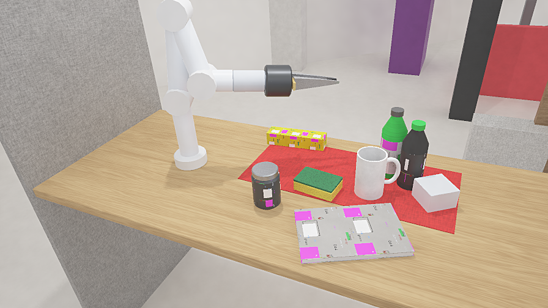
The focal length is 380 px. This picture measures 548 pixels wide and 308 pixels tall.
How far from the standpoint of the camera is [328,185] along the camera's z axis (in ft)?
2.921

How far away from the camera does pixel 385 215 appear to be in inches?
32.29

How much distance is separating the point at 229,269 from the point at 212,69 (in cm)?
103.1

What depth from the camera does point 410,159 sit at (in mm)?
868

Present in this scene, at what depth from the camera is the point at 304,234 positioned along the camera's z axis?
78.3 centimetres

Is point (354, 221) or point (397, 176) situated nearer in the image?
point (354, 221)

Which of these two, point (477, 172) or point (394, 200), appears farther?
point (477, 172)

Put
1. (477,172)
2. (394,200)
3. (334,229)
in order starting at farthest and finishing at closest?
(477,172) → (394,200) → (334,229)

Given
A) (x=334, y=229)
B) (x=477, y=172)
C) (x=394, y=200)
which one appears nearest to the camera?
(x=334, y=229)

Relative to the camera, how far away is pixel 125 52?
1.206 meters

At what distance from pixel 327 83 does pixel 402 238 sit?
40.8cm

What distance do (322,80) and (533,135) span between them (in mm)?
1499

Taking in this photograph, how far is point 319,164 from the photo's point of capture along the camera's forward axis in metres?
1.030

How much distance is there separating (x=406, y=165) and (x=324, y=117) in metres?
2.043

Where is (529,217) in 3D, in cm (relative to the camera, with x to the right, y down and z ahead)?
(55.3, 13.7, 81.3)

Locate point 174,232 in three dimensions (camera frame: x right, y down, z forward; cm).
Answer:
(-21.9, 17.3, 82.7)

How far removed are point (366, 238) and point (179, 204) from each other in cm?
44.4

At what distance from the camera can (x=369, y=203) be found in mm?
875

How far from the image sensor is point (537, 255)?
72.2 cm

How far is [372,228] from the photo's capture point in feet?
2.581

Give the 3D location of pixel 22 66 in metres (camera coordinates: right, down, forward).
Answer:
(-0.615, -0.215, 0.920)

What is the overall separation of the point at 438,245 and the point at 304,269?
277 mm
